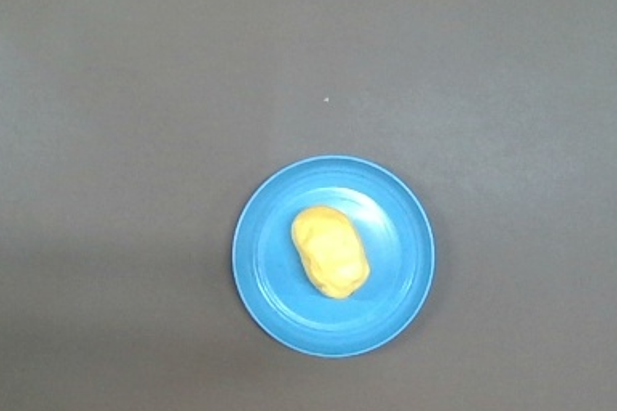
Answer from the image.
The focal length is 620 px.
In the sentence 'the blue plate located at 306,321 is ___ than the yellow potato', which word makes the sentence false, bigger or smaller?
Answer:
Smaller
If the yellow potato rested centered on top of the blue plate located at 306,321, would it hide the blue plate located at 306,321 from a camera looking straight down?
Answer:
No
